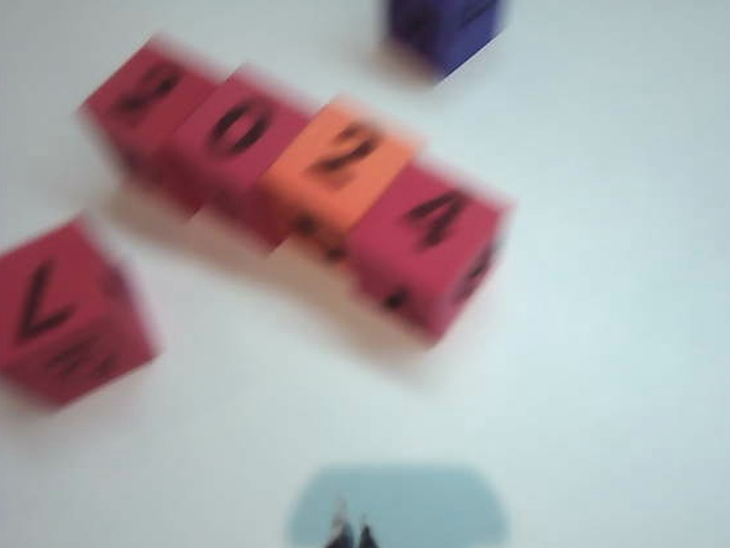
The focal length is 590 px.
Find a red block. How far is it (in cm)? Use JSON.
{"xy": [68, 332], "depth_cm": 23.5}
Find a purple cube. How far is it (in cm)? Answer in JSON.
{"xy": [446, 31], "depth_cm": 31.7}
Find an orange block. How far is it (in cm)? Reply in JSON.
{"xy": [337, 168], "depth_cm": 26.0}
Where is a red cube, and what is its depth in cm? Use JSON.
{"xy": [151, 94], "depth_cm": 28.1}
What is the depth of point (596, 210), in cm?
30.7
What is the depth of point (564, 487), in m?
0.25
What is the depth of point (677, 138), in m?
0.32
